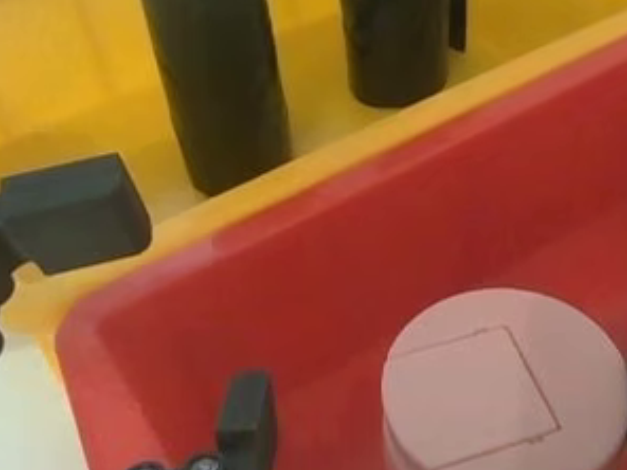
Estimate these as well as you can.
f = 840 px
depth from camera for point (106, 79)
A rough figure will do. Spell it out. three hundred sixty-two millimetres
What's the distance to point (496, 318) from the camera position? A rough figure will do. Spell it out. one hundred seventy-one millimetres
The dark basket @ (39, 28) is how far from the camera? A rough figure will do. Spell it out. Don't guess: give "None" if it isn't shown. None
